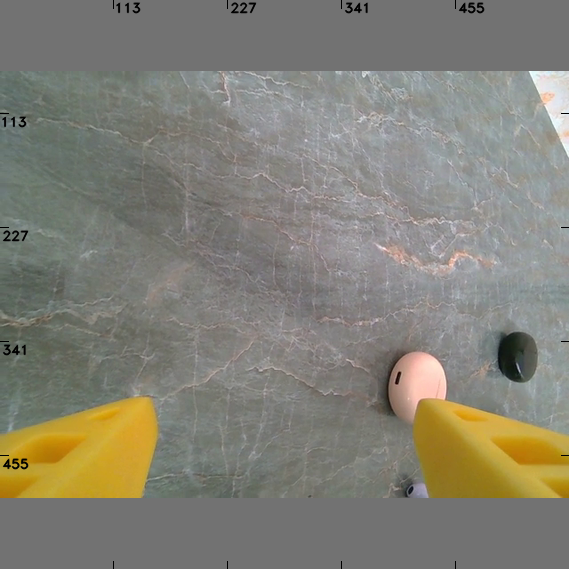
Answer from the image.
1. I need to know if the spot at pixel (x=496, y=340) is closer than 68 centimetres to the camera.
Yes
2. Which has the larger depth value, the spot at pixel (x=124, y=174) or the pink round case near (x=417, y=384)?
The pink round case near (x=417, y=384)
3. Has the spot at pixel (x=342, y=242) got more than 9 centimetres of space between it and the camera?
Yes
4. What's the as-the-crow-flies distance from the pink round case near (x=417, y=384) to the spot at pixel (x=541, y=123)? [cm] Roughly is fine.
39 centimetres
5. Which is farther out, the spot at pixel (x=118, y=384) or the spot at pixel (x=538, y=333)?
The spot at pixel (x=538, y=333)
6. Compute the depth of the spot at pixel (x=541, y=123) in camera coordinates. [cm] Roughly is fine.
42 centimetres
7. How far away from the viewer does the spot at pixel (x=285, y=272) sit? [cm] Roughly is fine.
19 centimetres
